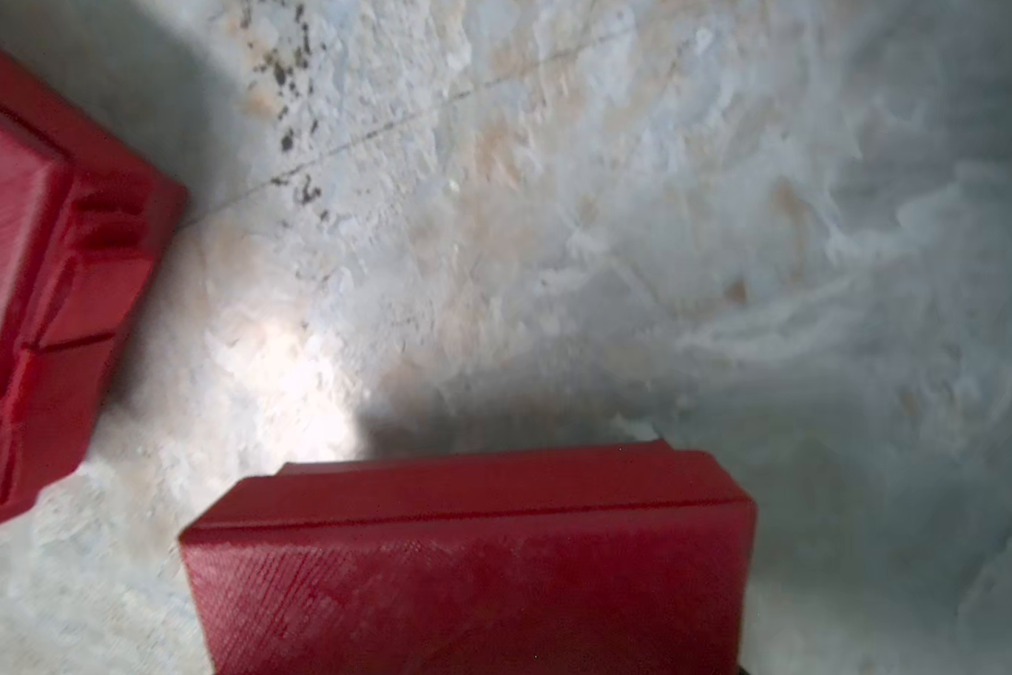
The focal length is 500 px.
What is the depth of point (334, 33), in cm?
9.8
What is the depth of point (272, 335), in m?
0.116
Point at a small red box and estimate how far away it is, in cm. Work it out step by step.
Position in the image: (459, 611)
Opposite edges: (208, 647), (737, 647)
Size in the image = 737 − 208 = 529 px
True size ≈ 8.0 cm
Distance = focal length × true size / size in the image = 500 × 8.0 / 529 = 7.6 cm
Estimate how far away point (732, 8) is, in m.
0.087
